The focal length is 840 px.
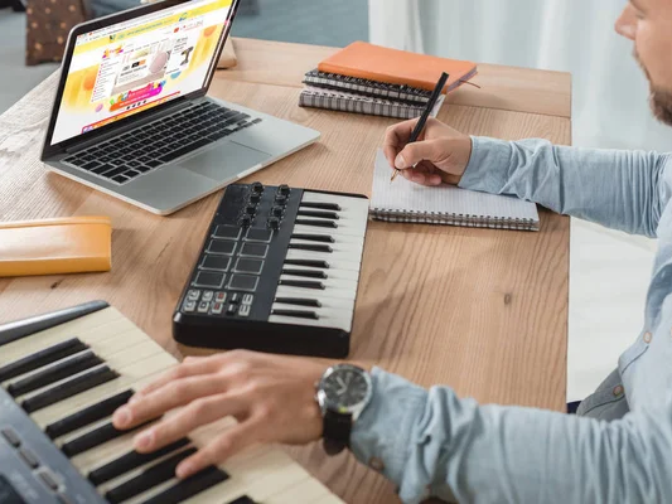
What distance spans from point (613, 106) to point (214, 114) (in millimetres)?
1908

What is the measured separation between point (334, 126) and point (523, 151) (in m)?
0.33

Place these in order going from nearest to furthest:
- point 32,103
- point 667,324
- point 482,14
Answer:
point 667,324
point 32,103
point 482,14

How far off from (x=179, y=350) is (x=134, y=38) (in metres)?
0.53

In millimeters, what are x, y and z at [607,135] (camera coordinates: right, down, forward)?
(937, -403, 2890)

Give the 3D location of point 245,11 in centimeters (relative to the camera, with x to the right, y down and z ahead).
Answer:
(-38, -100, 350)

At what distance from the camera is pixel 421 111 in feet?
4.65

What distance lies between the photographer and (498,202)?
1178 millimetres

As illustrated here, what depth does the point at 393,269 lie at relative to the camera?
104 cm

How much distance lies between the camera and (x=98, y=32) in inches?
44.6

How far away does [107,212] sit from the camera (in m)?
1.11

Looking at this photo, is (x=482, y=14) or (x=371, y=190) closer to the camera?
(x=371, y=190)

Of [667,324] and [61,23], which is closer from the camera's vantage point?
[667,324]

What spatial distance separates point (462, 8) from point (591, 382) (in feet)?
4.90

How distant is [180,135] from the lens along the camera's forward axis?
1.28 meters

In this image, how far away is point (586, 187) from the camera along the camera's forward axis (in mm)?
1204

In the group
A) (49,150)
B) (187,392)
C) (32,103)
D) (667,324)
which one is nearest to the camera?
(187,392)

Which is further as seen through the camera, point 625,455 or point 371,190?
point 371,190

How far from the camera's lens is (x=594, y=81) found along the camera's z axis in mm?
2848

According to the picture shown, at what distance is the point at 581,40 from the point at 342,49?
1.49 metres

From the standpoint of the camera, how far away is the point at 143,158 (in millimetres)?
1216

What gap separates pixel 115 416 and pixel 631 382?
63 centimetres

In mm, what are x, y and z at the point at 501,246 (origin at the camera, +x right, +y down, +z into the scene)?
(216, -7, 1096)
